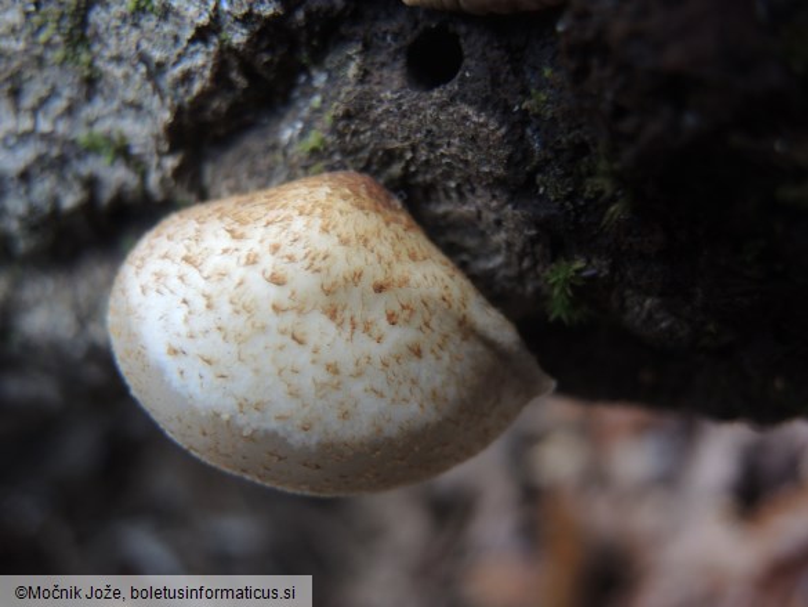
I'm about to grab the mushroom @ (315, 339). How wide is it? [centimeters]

3.1 centimeters

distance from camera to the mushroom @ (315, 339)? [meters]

0.078 meters

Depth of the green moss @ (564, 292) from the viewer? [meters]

0.087 meters

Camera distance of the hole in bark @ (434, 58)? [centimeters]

8.5 centimeters

